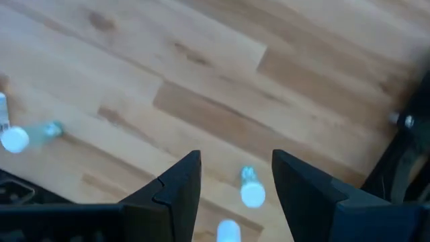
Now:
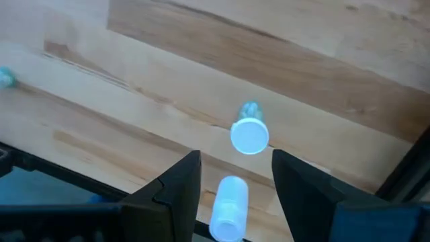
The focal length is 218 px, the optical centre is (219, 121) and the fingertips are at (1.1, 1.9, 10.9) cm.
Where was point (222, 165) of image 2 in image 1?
[221, 211]
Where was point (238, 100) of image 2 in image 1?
[238, 164]
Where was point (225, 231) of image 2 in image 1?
out of view
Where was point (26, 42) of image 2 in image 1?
[84, 105]
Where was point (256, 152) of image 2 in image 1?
[256, 206]
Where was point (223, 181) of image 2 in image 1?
[221, 223]
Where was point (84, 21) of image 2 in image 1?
[136, 98]
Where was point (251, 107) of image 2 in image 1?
[249, 171]
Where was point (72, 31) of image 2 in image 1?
[122, 103]
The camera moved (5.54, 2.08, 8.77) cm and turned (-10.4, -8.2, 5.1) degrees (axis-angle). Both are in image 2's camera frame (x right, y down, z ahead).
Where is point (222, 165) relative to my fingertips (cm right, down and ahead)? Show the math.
In image 1: (221, 211)
Lens distortion: small
Corrected for the turn = (221, 211) rotated by (10.4, 8.2, -5.1) degrees = (258, 166)
Shift in x = 258 - 222 = 36 px
Pixels from centre = 258 - 219 = 39 px
Depth = (focal length * move right - pixels from centre * move ahead) / shift = (218 * 5.54 - 39 * 8.77) / 36 = (1207.72 - 342.03) / 36 = 865.69 / 36 = 24.0 cm
Right of the camera = (x - centre x) * depth / focal length = (222 - 219) * 24.0 / 218 = 0.3 cm
Down from the camera = (y - centre y) * depth / focal length = (165 - 121) * 24.0 / 218 = 4.8 cm
From the fingertips = (right, down, depth) - fingertips = (0.3, 4.8, 24.0) - (1.1, 1.9, 10.9) = (-0.8, 2.9, 13.1) cm
Between the fingers? no
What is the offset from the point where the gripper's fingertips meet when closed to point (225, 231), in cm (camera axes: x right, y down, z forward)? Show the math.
In image 1: out of view, so can't triangulate
Depth by eye ≈ 18.6 cm
Right of the camera = (x - centre x) * depth / focal length = (225 - 219) * 18.6 / 218 = 0.5 cm
Down from the camera = (y - centre y) * depth / focal length = (231 - 121) * 18.6 / 218 = 9.4 cm
From the fingertips = (right, down, depth) - fingertips = (0.5, 9.4, 18.6) - (1.1, 1.9, 10.9) = (-0.6, 7.5, 7.7) cm
Between the fingers? no
